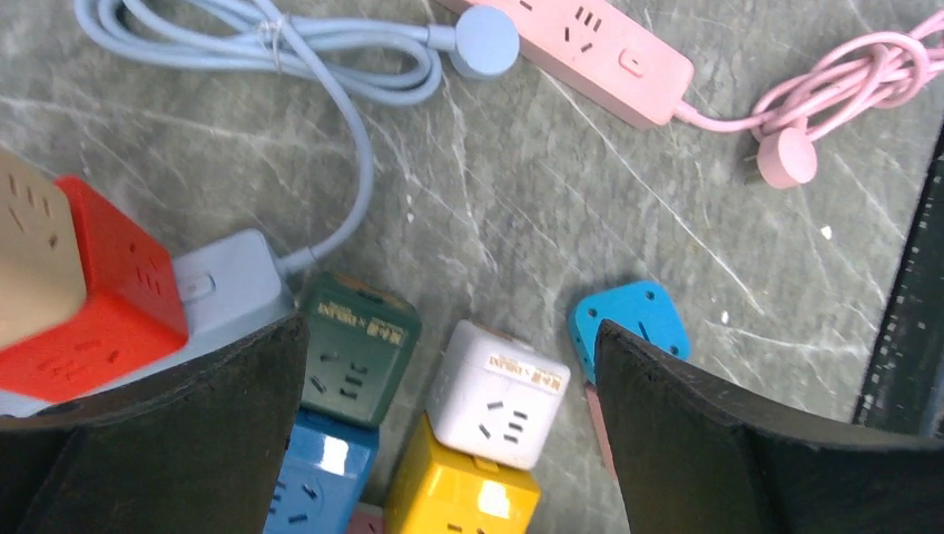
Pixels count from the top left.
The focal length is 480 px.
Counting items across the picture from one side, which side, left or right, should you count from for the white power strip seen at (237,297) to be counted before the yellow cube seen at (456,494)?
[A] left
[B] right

[A]

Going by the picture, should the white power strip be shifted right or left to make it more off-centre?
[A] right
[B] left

[B]

